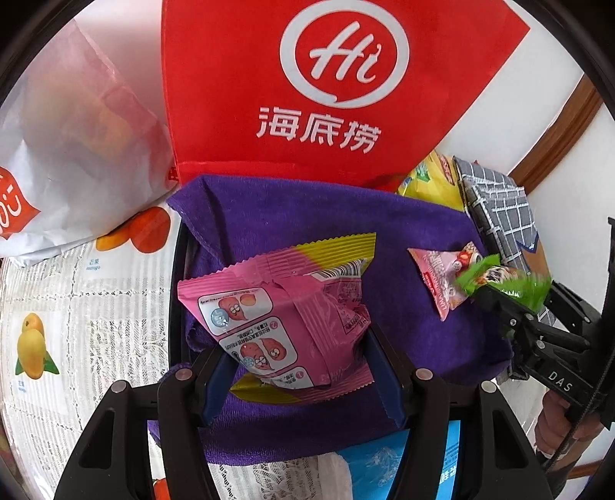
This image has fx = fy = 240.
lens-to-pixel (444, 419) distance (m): 0.049
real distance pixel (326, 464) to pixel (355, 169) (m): 0.239
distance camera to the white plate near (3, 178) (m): No white plate visible
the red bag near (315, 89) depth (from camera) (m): 0.122
